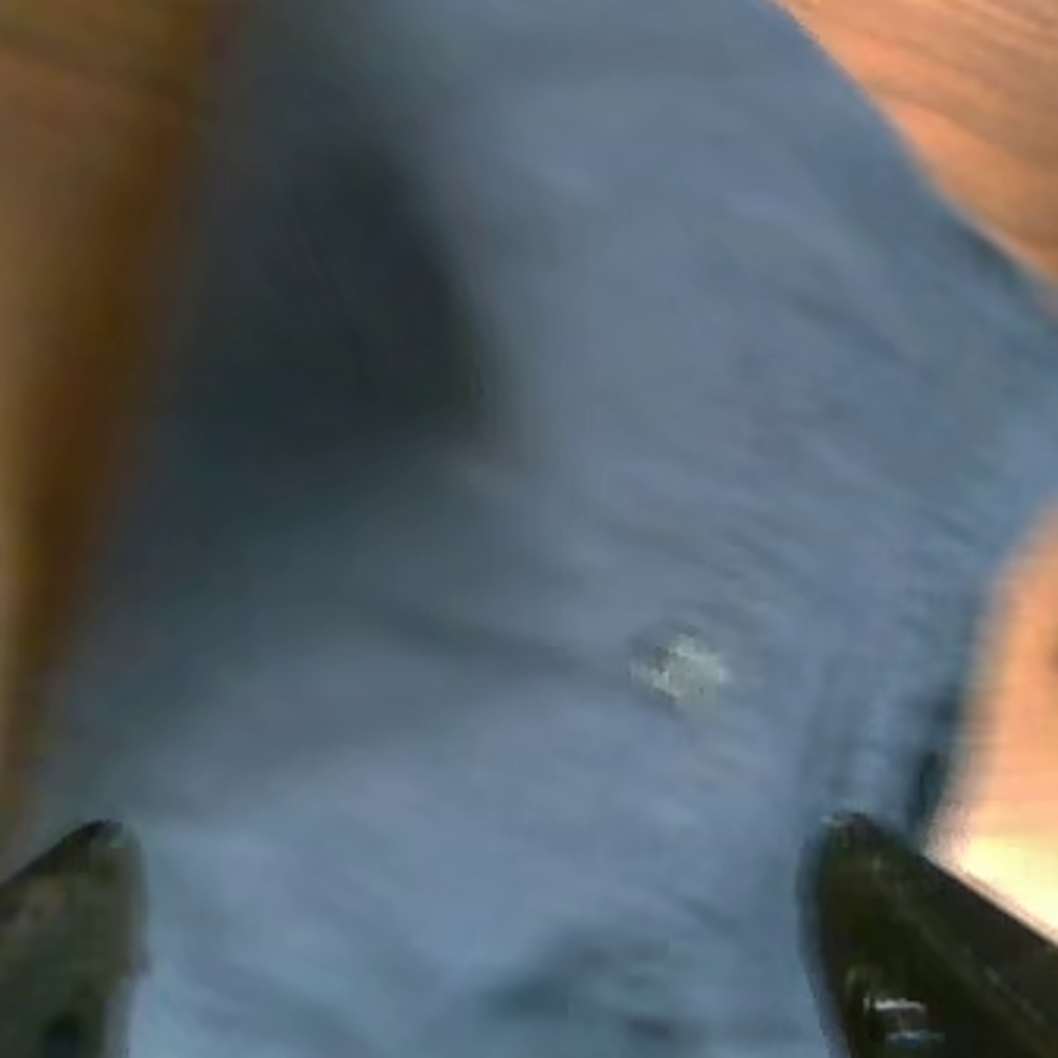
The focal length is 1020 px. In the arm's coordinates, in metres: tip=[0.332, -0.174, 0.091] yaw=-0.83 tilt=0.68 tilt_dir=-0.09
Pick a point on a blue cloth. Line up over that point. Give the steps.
Blue cloth: at (563, 541)
Spot straight below the gripper: (184, 692)
Offset right in the picture ≈ 0.080 m
Offset up in the picture ≈ 0.026 m
Picture right, in the arm's axes = (cos(yaw), sin(yaw)) = (cos(-0.83), sin(-0.83)) = (0.675, -0.738)
Picture up, in the arm's axes = (-sin(yaw), cos(yaw)) = (0.738, 0.675)
Move = offset right × picture right + offset up × picture up = 0.080 × (0.675, -0.738) + 0.026 × (0.738, 0.675) = (0.073, -0.041) m
Target = tip + move = (0.332, -0.174) + (0.073, -0.041) = (0.405, -0.215) m
Length of the move = √(0.073² + (-0.041)²) = 0.084 m
Lined up to begin with (within 0.02 m)? 0.084 ≥ 0.02, so no
